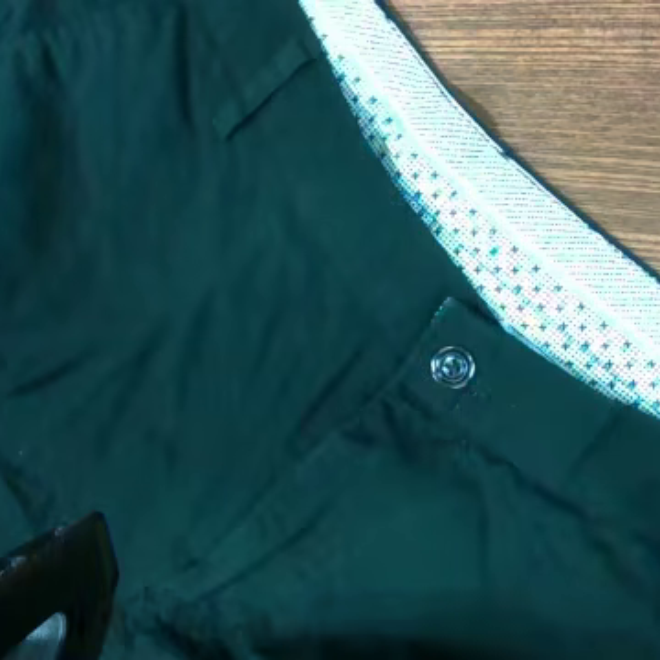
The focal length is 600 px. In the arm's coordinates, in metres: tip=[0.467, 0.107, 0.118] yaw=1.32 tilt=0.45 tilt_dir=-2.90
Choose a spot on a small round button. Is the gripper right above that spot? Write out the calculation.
Small round button: pixel (451, 363)
Where the gripper would land: (490, 412)
Offset right in the picture ≈ -0.015 m
Offset up in the picture ≈ 0.017 m
Picture right, in the arm's axes = (cos(yaw), sin(yaw)) = (cos(1.32), sin(1.32)) = (0.248, 0.969)
Picture up, in the arm's axes = (-sin(yaw), cos(yaw)) = (-0.969, 0.248)
Move = offset right × picture right + offset up × picture up = -0.015 × (0.248, 0.969) + 0.017 × (-0.969, 0.248) = (-0.020, -0.010) m
Goal = tip + move = (0.467, 0.107) + (-0.020, -0.010) = (0.447, 0.097) m
Distance to move = √((-0.020)² + (-0.010)²) = 0.022 m
Lined up (within 0.02 m)? 0.022 ≥ 0.02, so no
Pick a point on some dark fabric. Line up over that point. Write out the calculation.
Dark fabric: pixel (154, 296)
Where the gripper would land: (490, 412)
Offset right in the picture ≈ -0.142 m
Offset up in the picture ≈ 0.041 m
Picture right, in the arm's axes = (cos(yaw), sin(yaw)) = (cos(1.32), sin(1.32)) = (0.248, 0.969)
Picture up, in the arm's axes = (-sin(yaw), cos(yaw)) = (-0.969, 0.248)
Move = offset right × picture right + offset up × picture up = -0.142 × (0.248, 0.969) + 0.041 × (-0.969, 0.248) = (-0.075, -0.127) m
Goal = tip + move = (0.467, 0.107) + (-0.075, -0.127) = (0.392, -0.020) m
Distance to move = √((-0.075)² + (-0.127)²) = 0.147 m
Already lined up (within 0.02 m)? 0.147 ≥ 0.02, so no
